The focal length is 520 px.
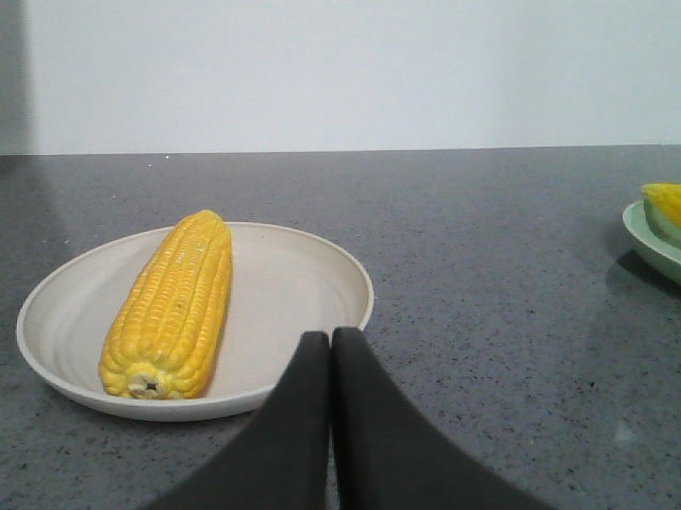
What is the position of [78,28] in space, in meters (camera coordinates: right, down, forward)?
(-0.287, -0.236, 0.606)

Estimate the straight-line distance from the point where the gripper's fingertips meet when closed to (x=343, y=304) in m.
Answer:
0.213

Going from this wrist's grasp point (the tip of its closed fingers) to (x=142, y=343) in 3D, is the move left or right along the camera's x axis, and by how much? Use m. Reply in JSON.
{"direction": "left", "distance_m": 0.081}

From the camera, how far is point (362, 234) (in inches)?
18.07

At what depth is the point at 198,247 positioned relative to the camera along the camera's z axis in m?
0.308

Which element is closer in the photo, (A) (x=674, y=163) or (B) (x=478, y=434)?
(B) (x=478, y=434)

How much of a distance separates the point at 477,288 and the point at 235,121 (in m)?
0.420

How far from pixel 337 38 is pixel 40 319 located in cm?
49.0

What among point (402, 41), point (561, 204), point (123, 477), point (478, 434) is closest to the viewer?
point (123, 477)

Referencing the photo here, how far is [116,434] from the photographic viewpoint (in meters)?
0.244

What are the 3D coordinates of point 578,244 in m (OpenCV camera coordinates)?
(0.211, 0.010, 0.447)

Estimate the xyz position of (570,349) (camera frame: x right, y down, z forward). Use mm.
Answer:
(143, 68, 312)

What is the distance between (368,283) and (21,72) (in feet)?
1.742

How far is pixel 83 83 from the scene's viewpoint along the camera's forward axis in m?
0.633

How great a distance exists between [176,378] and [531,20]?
2.103ft

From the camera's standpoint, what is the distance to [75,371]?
0.272m

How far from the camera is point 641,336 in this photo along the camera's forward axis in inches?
12.81

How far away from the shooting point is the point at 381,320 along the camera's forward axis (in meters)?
0.333

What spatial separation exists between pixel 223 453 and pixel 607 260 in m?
0.423

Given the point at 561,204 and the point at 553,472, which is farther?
the point at 561,204

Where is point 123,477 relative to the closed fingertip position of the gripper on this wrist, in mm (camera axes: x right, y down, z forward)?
(-86, 72, 101)

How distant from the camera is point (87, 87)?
635 mm

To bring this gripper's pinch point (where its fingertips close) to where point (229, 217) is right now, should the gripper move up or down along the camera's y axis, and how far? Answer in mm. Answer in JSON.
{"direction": "up", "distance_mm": 45}

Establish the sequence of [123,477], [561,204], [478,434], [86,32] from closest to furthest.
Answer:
[123,477] → [478,434] → [561,204] → [86,32]

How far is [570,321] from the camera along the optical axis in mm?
339

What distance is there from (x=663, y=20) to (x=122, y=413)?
2.596 feet
